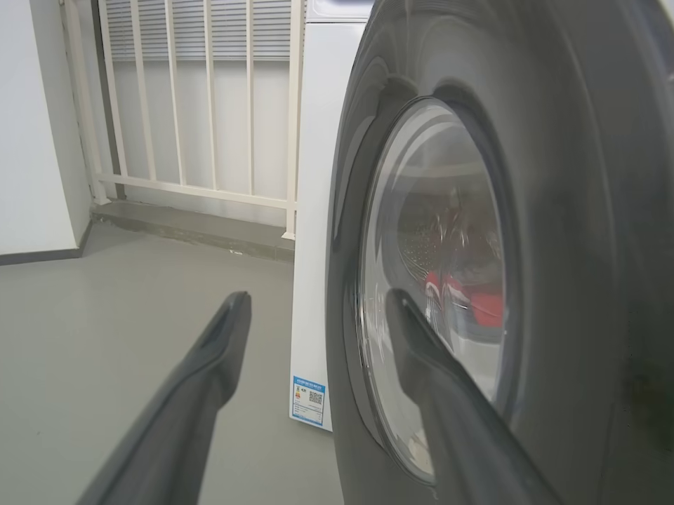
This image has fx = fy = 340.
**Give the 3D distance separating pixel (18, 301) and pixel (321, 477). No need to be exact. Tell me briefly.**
Pixel (18, 301) and pixel (321, 477) are 112 centimetres apart.

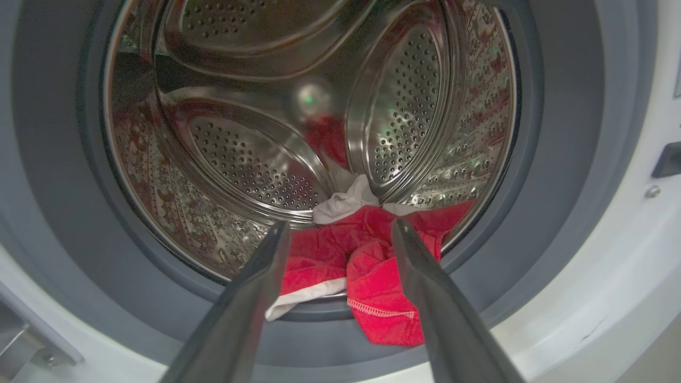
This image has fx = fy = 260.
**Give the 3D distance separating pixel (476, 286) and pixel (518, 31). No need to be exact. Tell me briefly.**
Pixel (476, 286) and pixel (518, 31) are 17 centimetres apart.

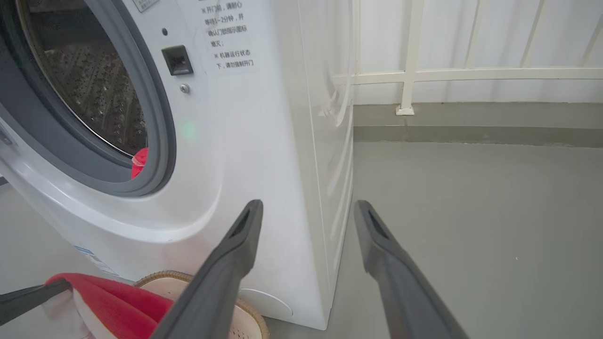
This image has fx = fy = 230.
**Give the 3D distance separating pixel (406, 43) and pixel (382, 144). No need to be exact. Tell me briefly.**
Pixel (406, 43) and pixel (382, 144) are 42 centimetres apart.

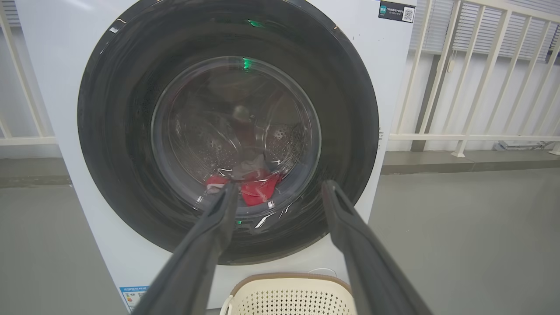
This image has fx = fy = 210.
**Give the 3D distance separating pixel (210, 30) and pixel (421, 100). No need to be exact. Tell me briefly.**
Pixel (210, 30) and pixel (421, 100) are 164 centimetres apart.

